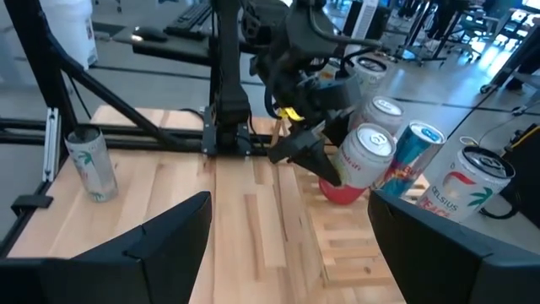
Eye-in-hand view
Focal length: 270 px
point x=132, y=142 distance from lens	2 feet.
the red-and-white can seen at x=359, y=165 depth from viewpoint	1 foot.
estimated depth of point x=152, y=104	7 feet.
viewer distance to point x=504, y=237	6 feet.
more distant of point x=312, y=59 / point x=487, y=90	Point x=487, y=90.
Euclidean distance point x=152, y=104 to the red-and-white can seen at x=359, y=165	7 feet.
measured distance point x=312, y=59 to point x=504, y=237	7 feet.
